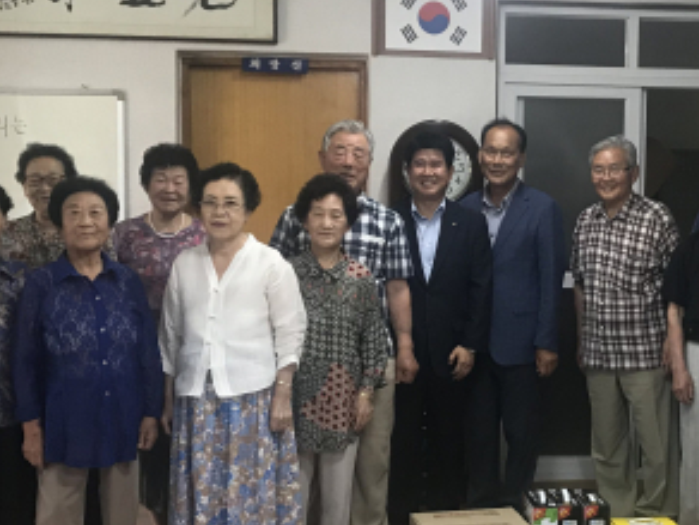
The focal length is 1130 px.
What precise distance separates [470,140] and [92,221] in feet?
7.30

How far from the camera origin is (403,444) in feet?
14.3

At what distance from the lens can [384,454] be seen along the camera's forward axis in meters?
3.96

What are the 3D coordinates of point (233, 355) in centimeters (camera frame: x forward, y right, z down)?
(351, -35, 28)

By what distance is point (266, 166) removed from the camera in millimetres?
5319

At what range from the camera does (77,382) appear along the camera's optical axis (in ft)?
11.0

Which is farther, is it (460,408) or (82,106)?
(82,106)

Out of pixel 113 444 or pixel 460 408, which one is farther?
pixel 460 408

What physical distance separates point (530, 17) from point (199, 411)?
2712 mm

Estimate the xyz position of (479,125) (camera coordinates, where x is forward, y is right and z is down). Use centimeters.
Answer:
(518, 60, -62)

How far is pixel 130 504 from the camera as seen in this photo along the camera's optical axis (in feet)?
11.6

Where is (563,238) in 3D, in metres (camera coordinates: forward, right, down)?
(4.35, 0.83, -0.09)

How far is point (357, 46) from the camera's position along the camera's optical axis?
17.0 feet

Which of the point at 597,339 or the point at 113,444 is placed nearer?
the point at 113,444

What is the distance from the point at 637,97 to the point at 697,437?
187 centimetres

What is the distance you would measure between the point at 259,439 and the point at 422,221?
115 cm

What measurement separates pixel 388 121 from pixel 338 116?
240 mm

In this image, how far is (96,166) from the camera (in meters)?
5.15

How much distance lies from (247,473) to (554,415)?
7.24 feet

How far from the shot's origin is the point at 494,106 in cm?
518

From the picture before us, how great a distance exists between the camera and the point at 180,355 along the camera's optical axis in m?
3.57

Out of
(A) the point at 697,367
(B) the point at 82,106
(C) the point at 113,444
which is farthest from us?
(B) the point at 82,106

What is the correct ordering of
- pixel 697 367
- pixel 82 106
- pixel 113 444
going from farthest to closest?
pixel 82 106, pixel 697 367, pixel 113 444
